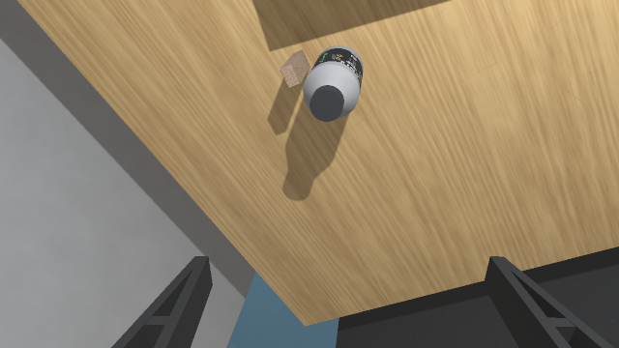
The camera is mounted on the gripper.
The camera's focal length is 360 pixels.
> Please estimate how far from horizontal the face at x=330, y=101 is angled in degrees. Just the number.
0
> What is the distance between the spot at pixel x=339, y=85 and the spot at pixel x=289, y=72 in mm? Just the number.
61
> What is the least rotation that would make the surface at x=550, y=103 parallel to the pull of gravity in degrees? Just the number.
90
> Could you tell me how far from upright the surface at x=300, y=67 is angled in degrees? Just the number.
0
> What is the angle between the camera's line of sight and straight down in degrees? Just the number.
33
